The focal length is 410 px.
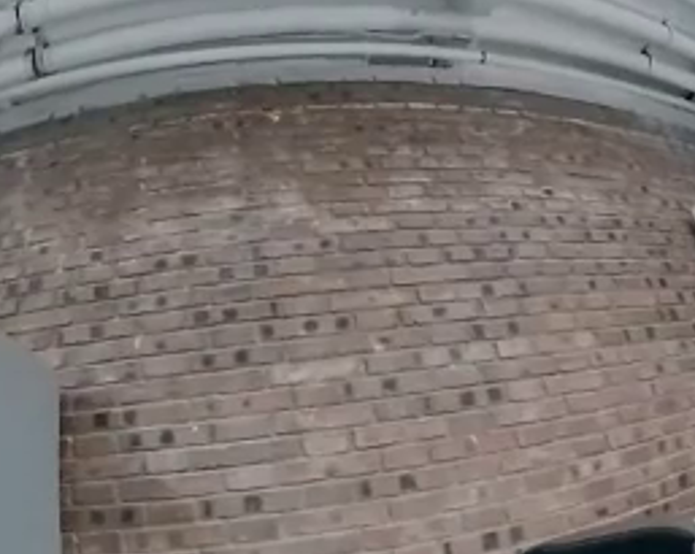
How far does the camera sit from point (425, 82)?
165.1 centimetres

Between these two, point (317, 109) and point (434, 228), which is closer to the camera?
point (434, 228)

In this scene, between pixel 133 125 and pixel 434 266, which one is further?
pixel 133 125

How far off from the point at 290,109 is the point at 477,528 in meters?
1.40

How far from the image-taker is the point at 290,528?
0.78 meters

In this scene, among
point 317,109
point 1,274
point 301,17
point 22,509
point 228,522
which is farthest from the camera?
point 317,109

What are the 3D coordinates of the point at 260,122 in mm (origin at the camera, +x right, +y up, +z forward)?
(-275, 527, 1376)

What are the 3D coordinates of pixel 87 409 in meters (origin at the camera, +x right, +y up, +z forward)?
(-0.618, -0.297, 0.820)

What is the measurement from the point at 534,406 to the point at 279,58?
4.413 feet

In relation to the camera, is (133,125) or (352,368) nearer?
(352,368)

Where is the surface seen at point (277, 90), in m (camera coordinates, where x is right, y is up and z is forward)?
(-0.235, 0.684, 1.479)

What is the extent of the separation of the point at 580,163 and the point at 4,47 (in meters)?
2.05

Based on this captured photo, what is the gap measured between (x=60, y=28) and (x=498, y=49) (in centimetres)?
151.8

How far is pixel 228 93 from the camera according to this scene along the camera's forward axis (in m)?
1.44

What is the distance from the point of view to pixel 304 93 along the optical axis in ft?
4.89

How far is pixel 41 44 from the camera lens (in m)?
1.07

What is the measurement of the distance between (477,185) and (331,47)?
0.66m

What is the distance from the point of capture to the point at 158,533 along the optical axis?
710 millimetres

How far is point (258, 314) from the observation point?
3.340 feet

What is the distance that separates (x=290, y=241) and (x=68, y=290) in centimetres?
62.7

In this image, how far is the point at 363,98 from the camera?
152.3 cm

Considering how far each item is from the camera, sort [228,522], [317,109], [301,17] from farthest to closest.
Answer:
[317,109] > [301,17] > [228,522]

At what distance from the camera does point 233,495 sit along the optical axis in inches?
30.99
